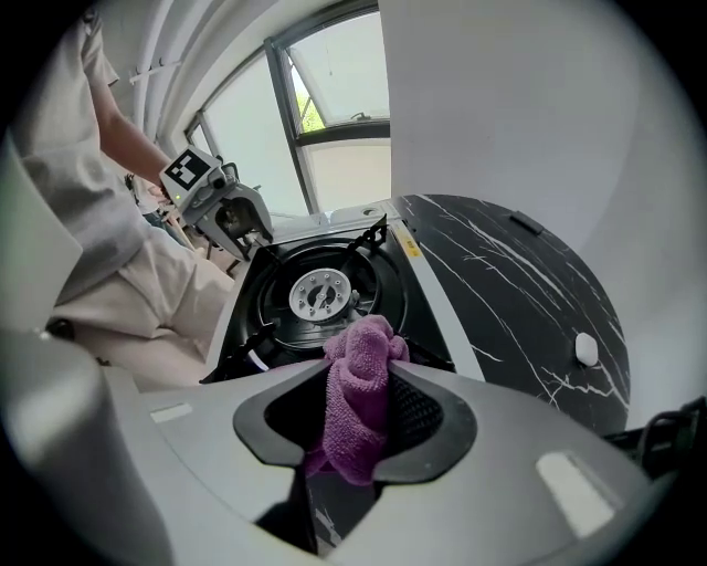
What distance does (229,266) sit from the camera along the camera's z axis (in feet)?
4.983

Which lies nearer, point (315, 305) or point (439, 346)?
point (439, 346)

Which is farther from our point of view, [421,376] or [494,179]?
[494,179]

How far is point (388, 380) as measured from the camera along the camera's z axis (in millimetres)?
84

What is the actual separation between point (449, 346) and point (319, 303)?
0.132m

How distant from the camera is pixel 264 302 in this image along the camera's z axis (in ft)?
0.567

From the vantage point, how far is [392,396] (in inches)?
3.20

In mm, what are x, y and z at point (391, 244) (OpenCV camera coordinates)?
(49, -45, 216)

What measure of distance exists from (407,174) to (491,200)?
0.401 metres

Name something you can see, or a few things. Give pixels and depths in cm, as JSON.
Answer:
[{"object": "burner", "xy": [322, 295], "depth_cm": 18.4}, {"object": "stove", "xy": [272, 331], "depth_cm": 14.3}, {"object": "purple cloth", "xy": [361, 380], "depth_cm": 8.3}]

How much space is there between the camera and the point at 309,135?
1025 mm

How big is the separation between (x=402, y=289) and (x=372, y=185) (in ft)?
4.008

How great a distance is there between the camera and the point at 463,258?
29.5 centimetres

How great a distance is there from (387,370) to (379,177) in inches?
49.93

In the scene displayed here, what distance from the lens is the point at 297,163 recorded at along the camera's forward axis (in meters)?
1.223

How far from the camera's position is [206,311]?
337 millimetres

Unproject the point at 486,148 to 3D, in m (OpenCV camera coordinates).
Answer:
(0.519, -0.510, 0.451)

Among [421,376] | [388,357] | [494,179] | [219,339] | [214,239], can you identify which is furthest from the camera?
[494,179]
